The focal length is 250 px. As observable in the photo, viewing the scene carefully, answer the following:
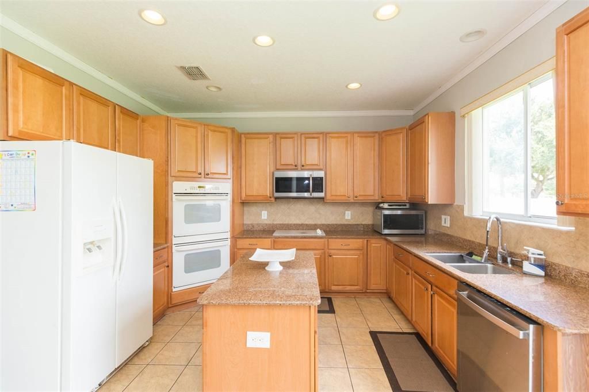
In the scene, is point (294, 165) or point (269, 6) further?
point (294, 165)

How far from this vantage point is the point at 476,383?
150 centimetres

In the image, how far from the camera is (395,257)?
10.0ft

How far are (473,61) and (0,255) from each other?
158 inches

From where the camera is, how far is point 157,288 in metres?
2.71

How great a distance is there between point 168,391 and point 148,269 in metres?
0.99

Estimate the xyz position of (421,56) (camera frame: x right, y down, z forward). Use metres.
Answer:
(1.18, -1.30, 2.30)

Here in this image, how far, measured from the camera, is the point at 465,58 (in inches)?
92.2

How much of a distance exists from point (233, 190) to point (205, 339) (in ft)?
7.45

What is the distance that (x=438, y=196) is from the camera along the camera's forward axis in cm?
276

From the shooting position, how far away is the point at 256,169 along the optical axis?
3.60m

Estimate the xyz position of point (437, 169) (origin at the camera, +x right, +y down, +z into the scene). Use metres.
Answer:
(1.60, -0.30, 2.77)

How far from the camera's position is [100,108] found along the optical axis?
236 cm

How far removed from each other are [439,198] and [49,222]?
338 centimetres

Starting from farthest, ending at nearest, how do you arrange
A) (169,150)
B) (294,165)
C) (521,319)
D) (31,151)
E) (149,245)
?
(294,165), (169,150), (149,245), (31,151), (521,319)

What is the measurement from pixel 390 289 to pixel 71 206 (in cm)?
334

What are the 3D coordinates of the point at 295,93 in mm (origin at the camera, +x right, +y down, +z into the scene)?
(18, -1306, 3166)

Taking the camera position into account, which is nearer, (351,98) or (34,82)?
(34,82)

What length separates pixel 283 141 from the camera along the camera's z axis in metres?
3.61

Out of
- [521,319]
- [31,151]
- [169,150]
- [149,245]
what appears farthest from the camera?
[169,150]

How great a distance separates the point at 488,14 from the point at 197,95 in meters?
2.99

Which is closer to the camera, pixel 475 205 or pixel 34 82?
pixel 34 82

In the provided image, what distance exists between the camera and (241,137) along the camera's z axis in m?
3.60
